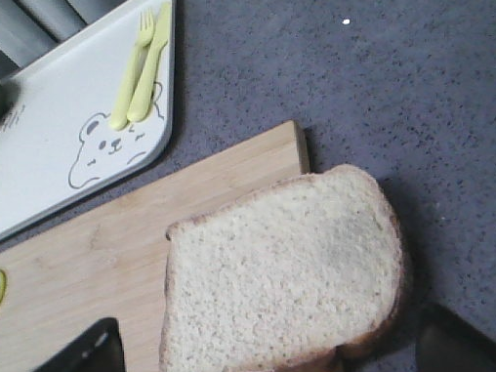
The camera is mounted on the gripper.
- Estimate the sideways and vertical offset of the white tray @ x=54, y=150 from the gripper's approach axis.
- Go 22cm left and 4cm down.
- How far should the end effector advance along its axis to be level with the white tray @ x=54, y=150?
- 39cm from the fingertips.
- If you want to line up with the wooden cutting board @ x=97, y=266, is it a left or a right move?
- Left, judging by the image.
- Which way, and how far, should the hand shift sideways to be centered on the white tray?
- It's 22cm left.
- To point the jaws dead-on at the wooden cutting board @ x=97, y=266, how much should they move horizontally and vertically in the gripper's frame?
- Shift 12cm left and 8cm down.
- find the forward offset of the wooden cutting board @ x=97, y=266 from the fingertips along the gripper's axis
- 21cm from the fingertips.
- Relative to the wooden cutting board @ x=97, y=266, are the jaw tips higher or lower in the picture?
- In the picture, the jaw tips appear lower than the wooden cutting board @ x=97, y=266.
